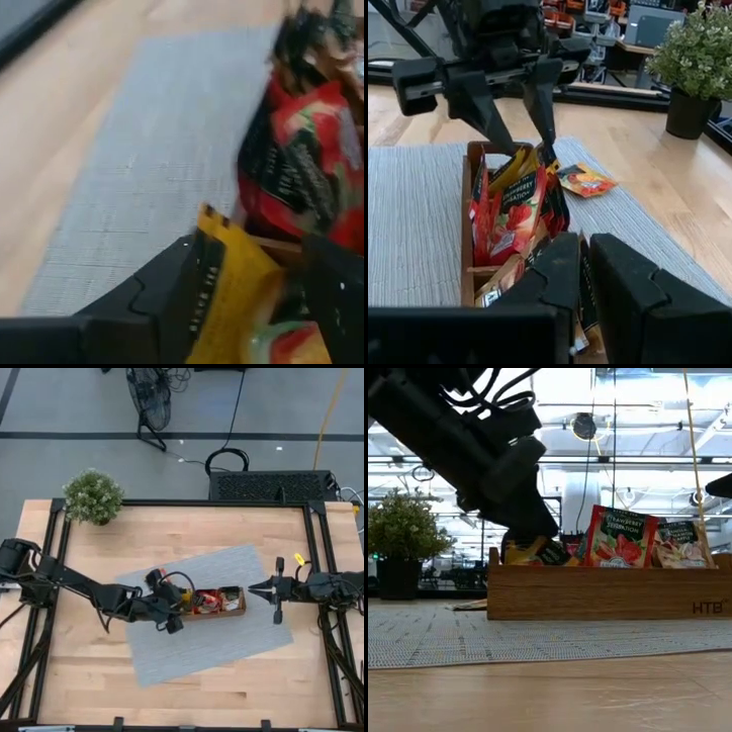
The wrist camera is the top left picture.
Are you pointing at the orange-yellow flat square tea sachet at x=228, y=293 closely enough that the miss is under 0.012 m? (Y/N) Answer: N
